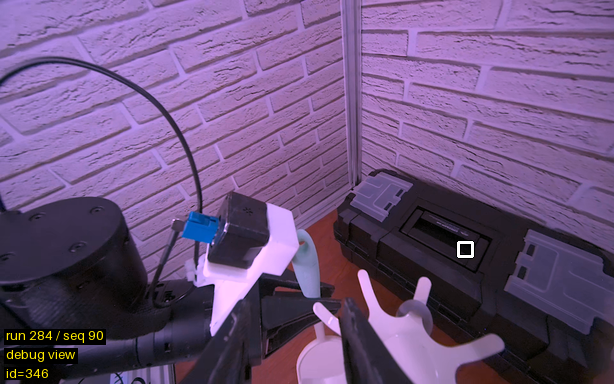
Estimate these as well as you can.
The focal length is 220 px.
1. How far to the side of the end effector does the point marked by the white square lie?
right: 28.9 centimeters
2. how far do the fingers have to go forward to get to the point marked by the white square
22.8 centimeters
